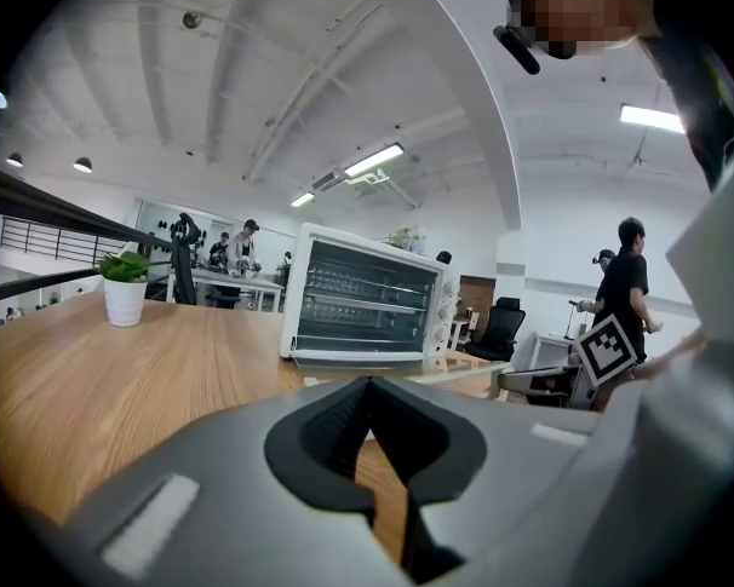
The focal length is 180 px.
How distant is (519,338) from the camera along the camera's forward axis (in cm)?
224.1

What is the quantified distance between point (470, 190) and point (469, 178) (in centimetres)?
24.1

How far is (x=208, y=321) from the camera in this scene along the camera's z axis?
0.449 metres

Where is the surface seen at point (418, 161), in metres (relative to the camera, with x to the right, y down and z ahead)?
(0.776, -2.008, 2.340)

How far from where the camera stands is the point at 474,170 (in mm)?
2552

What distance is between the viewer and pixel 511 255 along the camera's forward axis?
2.169 metres

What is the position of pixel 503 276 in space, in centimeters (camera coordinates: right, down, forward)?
(205.3, -24.7, 235.8)

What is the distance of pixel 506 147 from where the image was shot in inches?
36.56

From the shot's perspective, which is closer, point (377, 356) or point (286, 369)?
point (286, 369)

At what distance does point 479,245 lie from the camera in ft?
9.206

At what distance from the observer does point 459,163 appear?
2546 mm

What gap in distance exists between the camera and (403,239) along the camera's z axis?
1.488ft

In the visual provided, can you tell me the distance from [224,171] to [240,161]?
0.742 metres

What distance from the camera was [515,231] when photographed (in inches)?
84.58

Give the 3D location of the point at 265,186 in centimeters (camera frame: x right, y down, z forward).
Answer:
(-310.5, -323.9, 468.5)

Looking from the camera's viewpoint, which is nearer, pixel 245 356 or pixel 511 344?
pixel 245 356

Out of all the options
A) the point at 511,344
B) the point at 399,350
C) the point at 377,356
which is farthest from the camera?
the point at 511,344

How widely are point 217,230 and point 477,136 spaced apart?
681.9cm

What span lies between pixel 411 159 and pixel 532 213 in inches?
83.68

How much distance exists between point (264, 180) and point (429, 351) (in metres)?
6.342

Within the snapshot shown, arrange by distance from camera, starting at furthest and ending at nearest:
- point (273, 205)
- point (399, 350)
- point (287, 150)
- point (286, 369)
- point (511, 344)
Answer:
1. point (273, 205)
2. point (287, 150)
3. point (511, 344)
4. point (399, 350)
5. point (286, 369)

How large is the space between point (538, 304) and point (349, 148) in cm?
425.5
